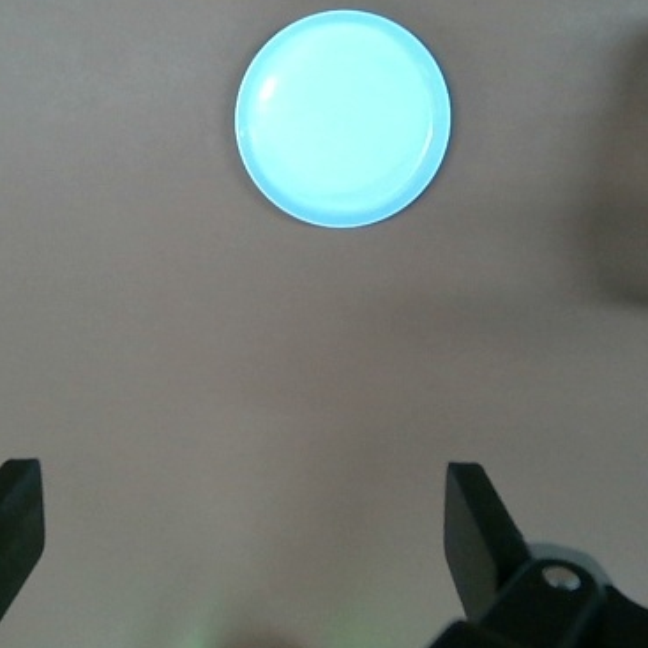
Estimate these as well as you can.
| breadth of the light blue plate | 18cm |
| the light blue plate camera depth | 60cm |
